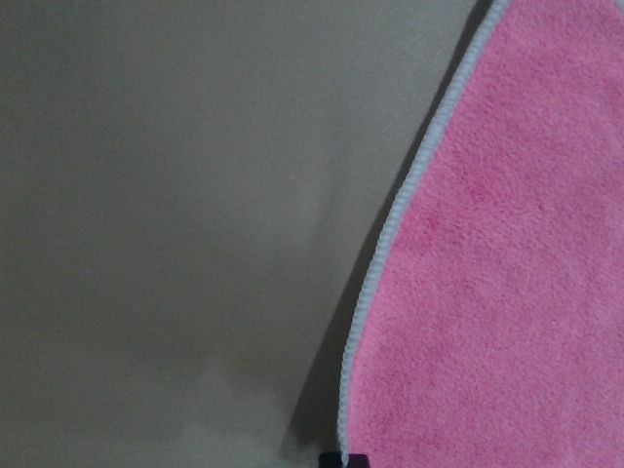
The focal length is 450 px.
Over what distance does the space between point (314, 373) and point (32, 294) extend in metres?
0.099

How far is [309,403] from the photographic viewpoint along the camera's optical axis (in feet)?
0.557

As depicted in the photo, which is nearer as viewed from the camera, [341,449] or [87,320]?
[87,320]

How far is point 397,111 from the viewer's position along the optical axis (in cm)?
17.4

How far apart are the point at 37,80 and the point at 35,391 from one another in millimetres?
99

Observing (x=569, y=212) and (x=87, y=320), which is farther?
(x=569, y=212)

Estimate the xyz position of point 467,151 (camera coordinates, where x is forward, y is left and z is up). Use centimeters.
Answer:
(18.2, -6.3, 3.4)

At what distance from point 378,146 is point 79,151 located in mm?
104

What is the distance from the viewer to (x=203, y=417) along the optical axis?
0.525 feet

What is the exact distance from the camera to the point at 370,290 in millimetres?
172

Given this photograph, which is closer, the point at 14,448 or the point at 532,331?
the point at 14,448

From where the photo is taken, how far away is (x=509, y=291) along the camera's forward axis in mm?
188

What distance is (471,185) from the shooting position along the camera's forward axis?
0.601ft

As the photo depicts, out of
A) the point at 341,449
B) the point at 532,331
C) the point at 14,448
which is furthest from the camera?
the point at 532,331

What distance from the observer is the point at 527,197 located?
18.9 cm

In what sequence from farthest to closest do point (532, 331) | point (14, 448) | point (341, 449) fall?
point (532, 331) → point (341, 449) → point (14, 448)

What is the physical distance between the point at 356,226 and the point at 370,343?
0.148 ft

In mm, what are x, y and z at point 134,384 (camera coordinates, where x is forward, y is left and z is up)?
(153, 60, -50)

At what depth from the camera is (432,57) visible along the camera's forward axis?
0.581 ft

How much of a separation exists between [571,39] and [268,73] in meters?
0.134

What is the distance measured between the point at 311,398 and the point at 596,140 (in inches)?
6.48

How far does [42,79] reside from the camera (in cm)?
14.2

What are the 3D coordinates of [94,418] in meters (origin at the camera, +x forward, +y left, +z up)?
(0.151, 0.073, -0.061)
